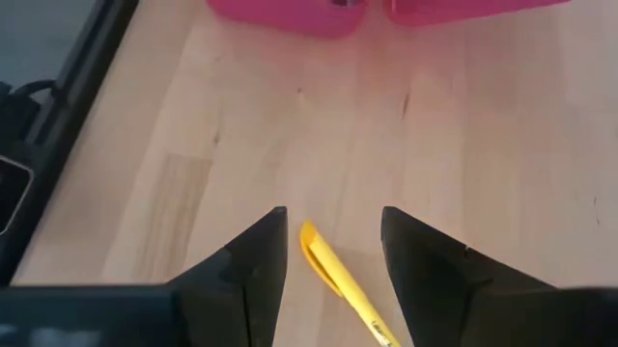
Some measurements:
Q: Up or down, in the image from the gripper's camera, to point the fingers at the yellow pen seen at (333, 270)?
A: Down.
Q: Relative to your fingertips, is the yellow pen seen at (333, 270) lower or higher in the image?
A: Lower.
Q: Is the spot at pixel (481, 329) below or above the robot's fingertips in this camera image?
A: Below.
